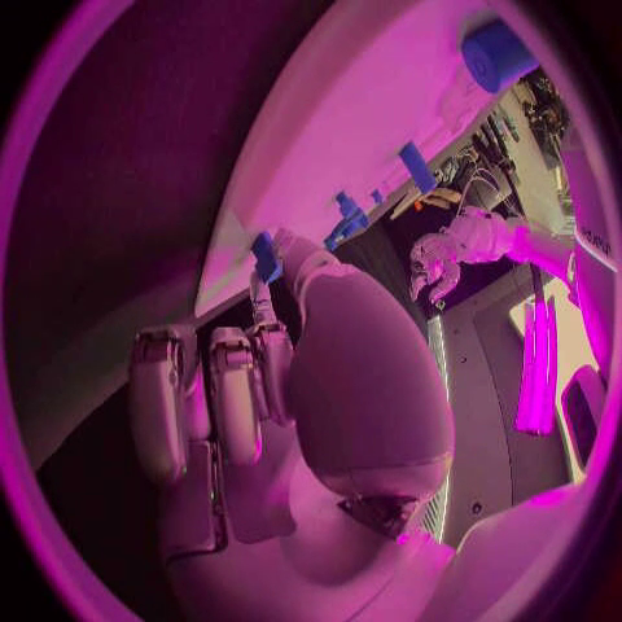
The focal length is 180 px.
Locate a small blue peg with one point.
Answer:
[266, 254]

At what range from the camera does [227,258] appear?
0.116 m

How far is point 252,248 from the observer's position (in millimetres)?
126

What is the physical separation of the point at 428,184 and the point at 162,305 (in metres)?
0.222

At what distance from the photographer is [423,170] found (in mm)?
106

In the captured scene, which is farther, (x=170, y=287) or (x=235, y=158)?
(x=170, y=287)

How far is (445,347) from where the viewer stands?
1772 millimetres

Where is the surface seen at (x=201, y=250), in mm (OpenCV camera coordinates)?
(-67, -31, 97)

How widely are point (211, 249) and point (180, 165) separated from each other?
5.2cm

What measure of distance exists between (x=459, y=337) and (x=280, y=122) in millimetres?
2517

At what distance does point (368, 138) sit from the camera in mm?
72

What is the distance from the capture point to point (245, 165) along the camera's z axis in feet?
0.209

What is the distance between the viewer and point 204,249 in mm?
99

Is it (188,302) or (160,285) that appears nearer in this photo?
(160,285)

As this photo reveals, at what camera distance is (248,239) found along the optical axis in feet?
0.374

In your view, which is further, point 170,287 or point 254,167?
point 170,287

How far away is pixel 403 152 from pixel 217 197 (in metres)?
0.143

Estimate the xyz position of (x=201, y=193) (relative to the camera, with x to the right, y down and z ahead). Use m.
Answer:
(-0.049, -0.044, 0.066)
